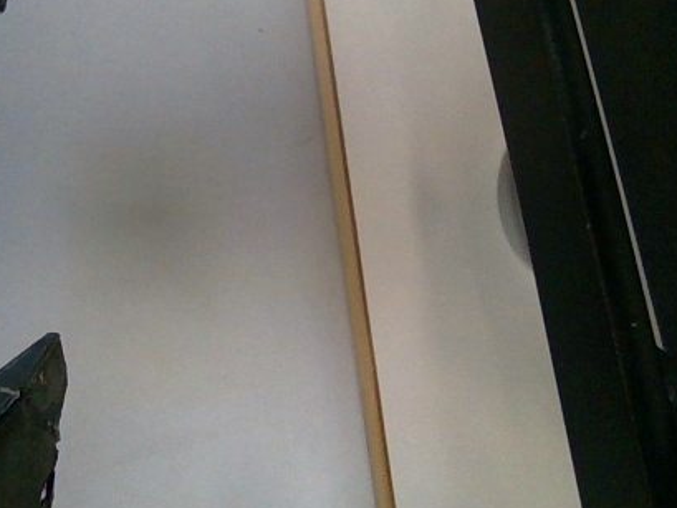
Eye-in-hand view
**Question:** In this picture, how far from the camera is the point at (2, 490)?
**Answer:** ~8.0cm

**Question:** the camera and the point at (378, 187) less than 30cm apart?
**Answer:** yes

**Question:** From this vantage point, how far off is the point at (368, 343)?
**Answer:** ~25.0cm

